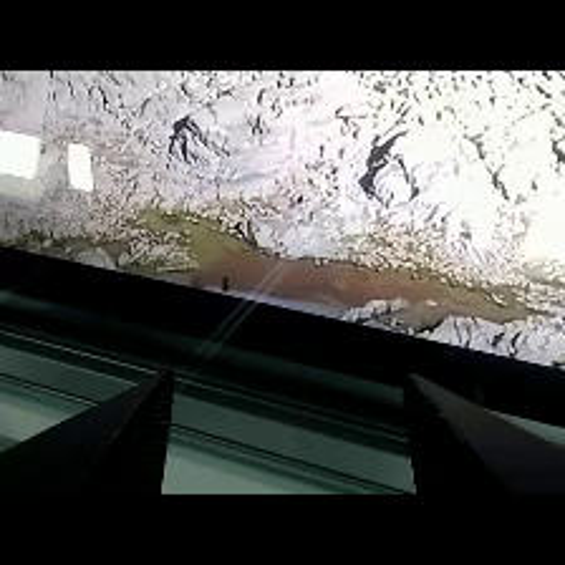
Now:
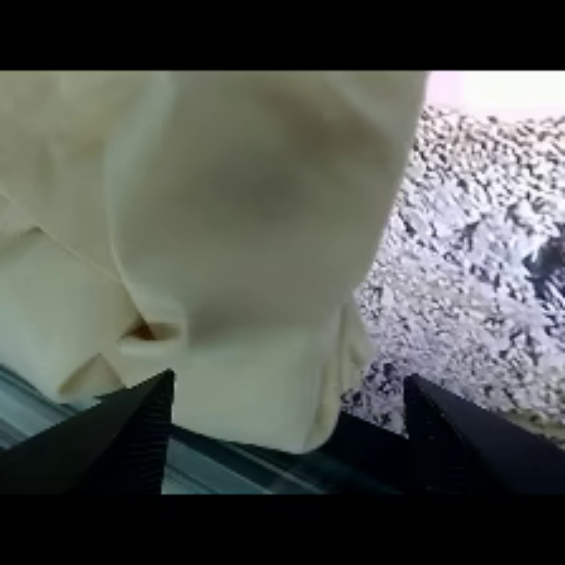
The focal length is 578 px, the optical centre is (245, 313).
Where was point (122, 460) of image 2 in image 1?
on the gripper
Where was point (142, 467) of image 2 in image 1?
on the gripper
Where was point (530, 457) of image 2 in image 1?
on the gripper
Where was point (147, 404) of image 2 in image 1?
on the gripper
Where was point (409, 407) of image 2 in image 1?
on the gripper
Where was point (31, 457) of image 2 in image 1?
on the gripper
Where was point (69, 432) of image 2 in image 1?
on the gripper
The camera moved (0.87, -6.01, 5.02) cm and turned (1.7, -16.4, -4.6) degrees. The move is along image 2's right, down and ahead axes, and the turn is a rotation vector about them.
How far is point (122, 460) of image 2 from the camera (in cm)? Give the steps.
Match in image 1: it moves with the camera, so can't triangulate
Depth ≈ 12.7 cm
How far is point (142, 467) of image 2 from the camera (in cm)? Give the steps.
Match in image 1: it moves with the camera, so can't triangulate
Depth ≈ 14.2 cm
